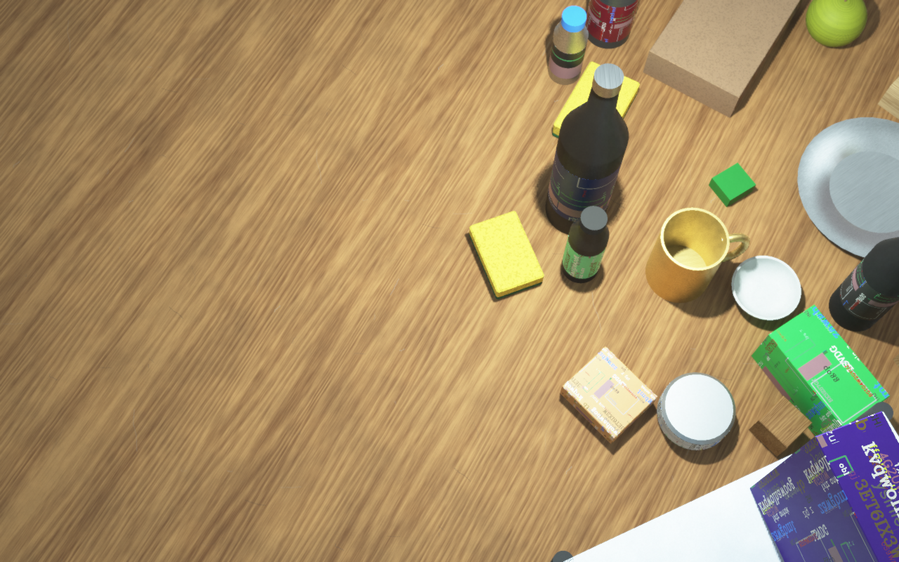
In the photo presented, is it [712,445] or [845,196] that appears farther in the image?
[845,196]

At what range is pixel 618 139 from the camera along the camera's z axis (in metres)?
1.18

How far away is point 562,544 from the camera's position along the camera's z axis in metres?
1.22

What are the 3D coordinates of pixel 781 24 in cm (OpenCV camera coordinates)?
(43.1, -33.4, 142.2)

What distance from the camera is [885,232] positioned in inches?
53.55

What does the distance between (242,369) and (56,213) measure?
321 mm

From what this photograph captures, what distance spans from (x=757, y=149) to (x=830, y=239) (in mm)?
152

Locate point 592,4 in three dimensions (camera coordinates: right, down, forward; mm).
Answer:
(184, -356, 1410)

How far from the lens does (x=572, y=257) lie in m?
1.28

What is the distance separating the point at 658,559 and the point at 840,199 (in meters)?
0.63

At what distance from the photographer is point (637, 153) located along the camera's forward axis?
55.34 inches

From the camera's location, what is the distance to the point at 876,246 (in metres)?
1.20

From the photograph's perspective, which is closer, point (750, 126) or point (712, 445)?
point (712, 445)

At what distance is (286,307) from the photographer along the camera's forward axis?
1323mm

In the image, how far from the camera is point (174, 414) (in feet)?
4.17

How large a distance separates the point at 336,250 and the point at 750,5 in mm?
630

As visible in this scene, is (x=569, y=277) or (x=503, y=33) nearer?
(x=569, y=277)
